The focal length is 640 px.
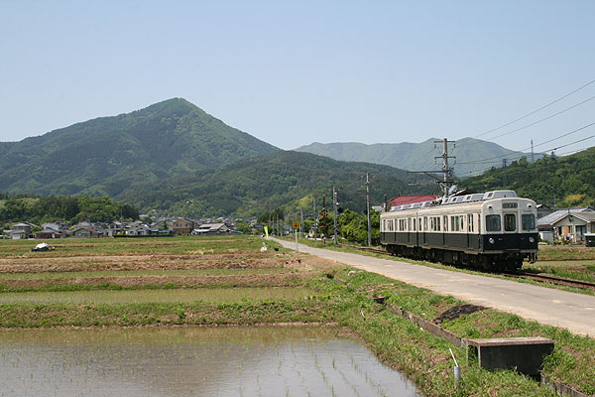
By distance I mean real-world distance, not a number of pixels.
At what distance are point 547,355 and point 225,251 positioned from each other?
47.0 m

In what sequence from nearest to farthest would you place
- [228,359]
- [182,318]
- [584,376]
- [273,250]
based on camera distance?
[584,376]
[228,359]
[182,318]
[273,250]

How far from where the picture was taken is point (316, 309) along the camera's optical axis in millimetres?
17625

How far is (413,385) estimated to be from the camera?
10.1 meters

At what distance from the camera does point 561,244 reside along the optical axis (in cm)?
6156

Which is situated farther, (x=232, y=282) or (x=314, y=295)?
(x=232, y=282)

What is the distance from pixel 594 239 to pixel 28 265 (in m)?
42.6

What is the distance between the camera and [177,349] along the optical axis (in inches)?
520

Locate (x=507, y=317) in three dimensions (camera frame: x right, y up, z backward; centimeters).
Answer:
(376, -213, -1146)

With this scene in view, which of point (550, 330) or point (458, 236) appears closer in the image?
point (550, 330)

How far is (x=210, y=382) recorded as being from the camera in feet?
34.0

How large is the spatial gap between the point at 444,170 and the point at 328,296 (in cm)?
2351

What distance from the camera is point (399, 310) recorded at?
50.4 ft

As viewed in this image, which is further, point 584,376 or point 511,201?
point 511,201

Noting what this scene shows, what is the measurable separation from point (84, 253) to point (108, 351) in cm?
4128

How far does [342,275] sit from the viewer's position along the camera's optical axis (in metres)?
25.7

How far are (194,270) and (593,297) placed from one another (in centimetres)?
2198

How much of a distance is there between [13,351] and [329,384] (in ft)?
23.4

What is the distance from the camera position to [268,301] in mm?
18109

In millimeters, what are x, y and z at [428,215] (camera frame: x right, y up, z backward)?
(6857, -906, -33344)

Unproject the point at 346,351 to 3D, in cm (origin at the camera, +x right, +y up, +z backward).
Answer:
(98, -306, -1277)

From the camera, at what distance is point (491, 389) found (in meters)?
8.12

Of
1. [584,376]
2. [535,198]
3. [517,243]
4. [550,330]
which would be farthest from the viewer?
[535,198]
